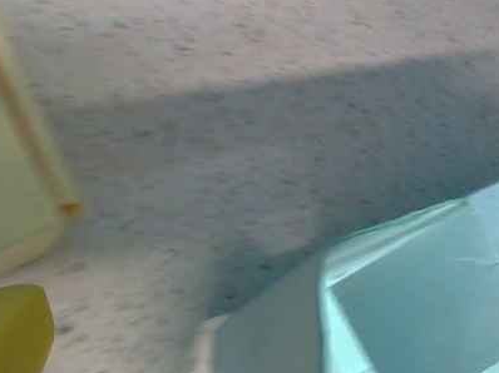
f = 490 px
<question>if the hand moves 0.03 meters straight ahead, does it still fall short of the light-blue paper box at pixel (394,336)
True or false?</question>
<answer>False.</answer>
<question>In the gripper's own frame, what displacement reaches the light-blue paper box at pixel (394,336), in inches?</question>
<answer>right 1, down 1 and forward 1</answer>
